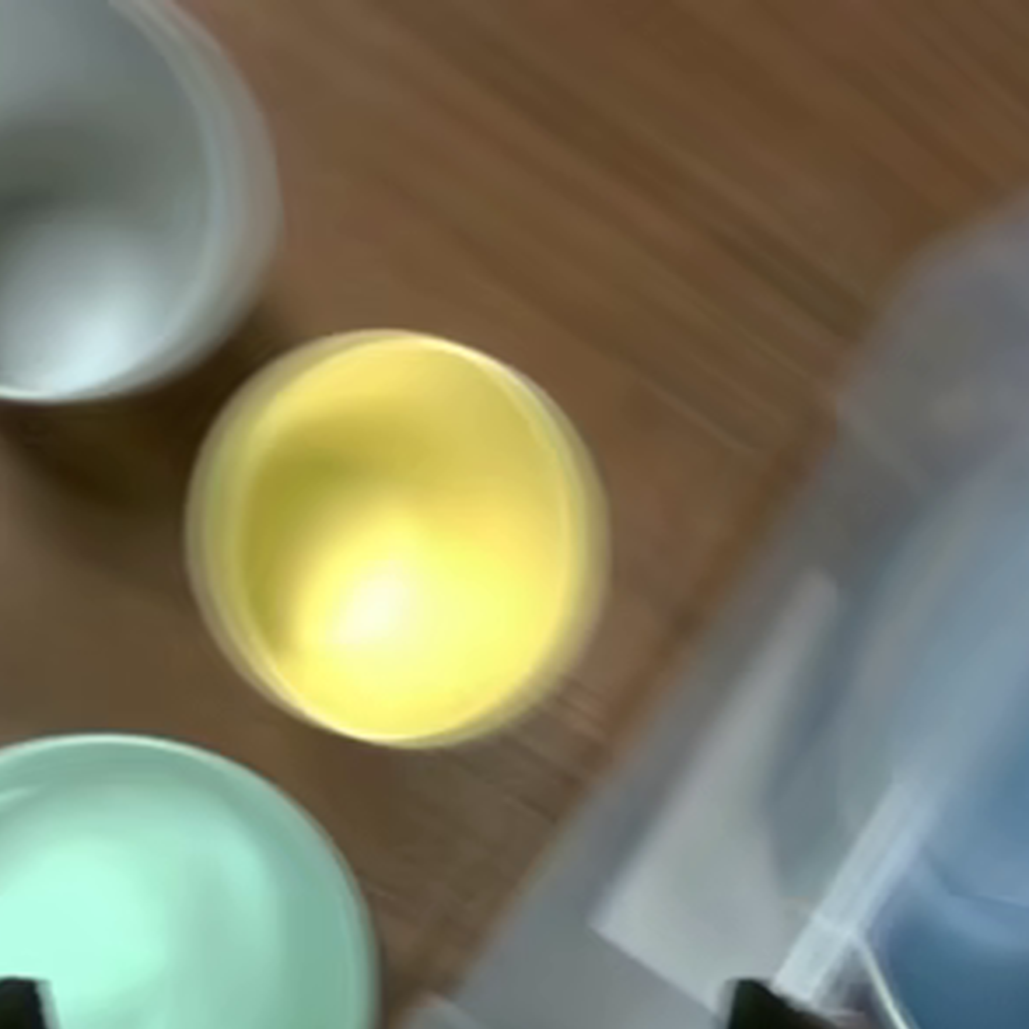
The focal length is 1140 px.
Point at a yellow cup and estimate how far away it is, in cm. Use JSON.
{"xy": [400, 505], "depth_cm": 28.8}
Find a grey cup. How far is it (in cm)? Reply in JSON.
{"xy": [12, 152], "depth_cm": 25.9}
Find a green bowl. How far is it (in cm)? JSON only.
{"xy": [103, 869], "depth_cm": 28.5}
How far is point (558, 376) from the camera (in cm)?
31.3
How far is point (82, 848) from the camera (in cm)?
28.3
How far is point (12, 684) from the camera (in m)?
0.278
